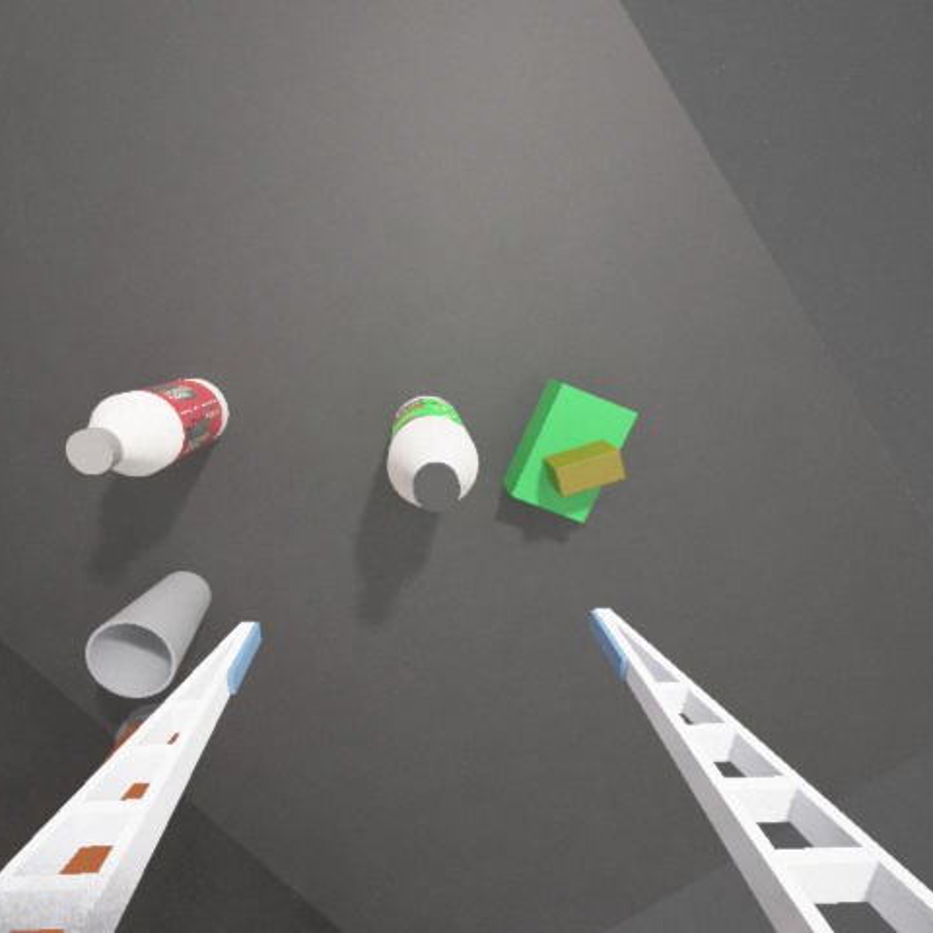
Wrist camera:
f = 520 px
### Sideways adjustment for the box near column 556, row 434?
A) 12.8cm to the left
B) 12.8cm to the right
B

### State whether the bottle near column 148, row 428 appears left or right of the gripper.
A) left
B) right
A

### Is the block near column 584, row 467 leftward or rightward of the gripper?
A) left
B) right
B

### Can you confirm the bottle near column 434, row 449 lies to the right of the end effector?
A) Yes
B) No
A

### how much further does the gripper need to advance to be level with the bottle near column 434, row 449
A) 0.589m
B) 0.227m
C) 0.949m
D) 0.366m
B

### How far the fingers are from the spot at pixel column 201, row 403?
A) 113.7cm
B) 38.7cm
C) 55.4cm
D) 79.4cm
B

